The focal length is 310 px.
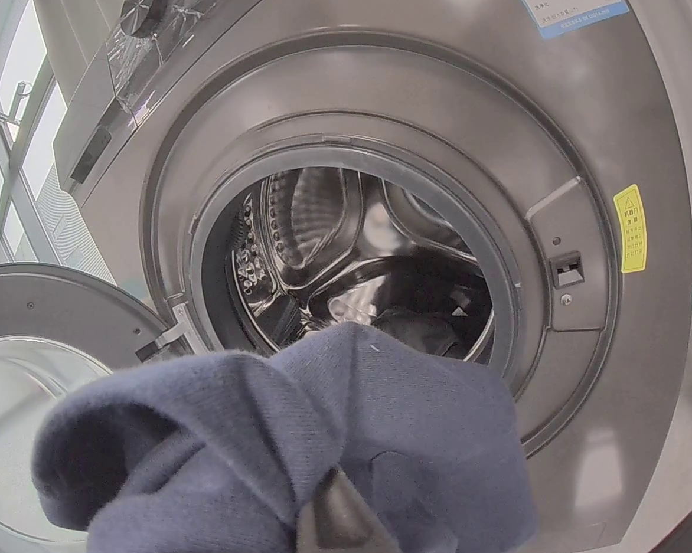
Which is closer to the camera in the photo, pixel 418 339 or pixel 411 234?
pixel 418 339

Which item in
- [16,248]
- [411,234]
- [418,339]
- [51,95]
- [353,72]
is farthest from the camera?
[16,248]

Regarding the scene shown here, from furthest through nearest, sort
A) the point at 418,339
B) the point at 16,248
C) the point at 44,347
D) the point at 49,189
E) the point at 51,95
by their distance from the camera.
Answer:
the point at 16,248, the point at 49,189, the point at 51,95, the point at 418,339, the point at 44,347

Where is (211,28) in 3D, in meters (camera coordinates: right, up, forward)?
(-0.091, 0.189, 0.175)

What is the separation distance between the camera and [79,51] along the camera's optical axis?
69.1 centimetres

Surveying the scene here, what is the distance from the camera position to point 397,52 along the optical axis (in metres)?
0.164

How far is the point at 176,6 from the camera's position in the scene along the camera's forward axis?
165 mm

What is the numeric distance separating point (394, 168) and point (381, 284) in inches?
15.21

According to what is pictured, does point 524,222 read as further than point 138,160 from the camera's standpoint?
No

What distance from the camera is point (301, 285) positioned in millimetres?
625

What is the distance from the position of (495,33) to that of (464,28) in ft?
0.058

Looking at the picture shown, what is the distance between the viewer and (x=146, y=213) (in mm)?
285

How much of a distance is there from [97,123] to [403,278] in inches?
19.98

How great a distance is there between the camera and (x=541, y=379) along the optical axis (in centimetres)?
22.9

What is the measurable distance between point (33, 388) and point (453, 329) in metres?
0.510

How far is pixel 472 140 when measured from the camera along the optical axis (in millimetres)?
180

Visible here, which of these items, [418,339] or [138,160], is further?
[418,339]

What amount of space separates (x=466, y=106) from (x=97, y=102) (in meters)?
0.350

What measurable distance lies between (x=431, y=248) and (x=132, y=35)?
19.03 inches

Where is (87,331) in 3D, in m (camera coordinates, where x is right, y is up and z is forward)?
(-0.281, -0.065, 0.261)

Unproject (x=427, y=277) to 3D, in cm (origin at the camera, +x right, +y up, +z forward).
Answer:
(14.1, -0.1, 53.8)

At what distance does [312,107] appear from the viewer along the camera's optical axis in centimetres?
19.8

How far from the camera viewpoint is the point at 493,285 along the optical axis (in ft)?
0.692
